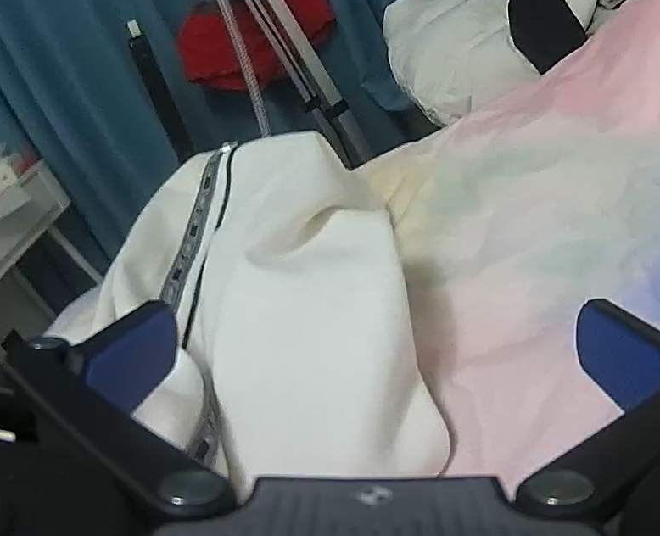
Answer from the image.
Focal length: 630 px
Between point column 530, row 10 and point column 655, row 307, which is at greater depth?
Looks like point column 530, row 10.
What's the depth of point column 551, row 257 in this frame? In m, please. No need to be exact.
0.39 m or so.
I need to know if point column 525, row 0 is closer than 2 m to the camera. (yes/no)
yes
